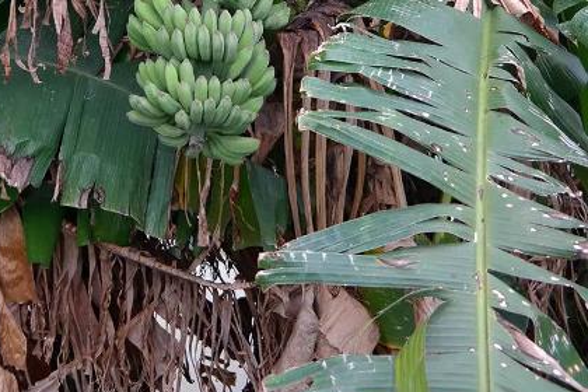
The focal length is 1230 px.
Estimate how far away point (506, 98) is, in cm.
310.8
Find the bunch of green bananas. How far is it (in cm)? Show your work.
Location: (196, 109)
Opposite edges: (139, 83), (258, 142)
Size in the image = √((258 − 139)² + (142 − 83)²) = 133 px
Real size ≈ 32.6 cm
Distance = focal length × real size ÷ size in the image = 1230 × 32.6 ÷ 133 = 301.5 cm
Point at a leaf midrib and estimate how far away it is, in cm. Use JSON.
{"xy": [482, 233], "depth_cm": 286.5}
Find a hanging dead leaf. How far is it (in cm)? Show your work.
Location: (13, 261)
Opposite edges: (6, 212), (20, 303)
Size in the image = √((20 − 6)² + (303 − 212)²) = 92 px
Real size ≈ 26.7 cm
Distance = focal length × real size ÷ size in the image = 1230 × 26.7 ÷ 92 = 357.0 cm
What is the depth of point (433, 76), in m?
3.146
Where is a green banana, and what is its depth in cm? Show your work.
Location: (238, 143)
Opposite edges: (214, 139), (258, 147)
Size in the image = √((258 − 214)² + (147 − 139)²) = 45 px
Real size ≈ 11.1 cm
Distance = focal length × real size ÷ size in the image = 1230 × 11.1 ÷ 45 = 303.4 cm
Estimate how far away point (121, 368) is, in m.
3.652
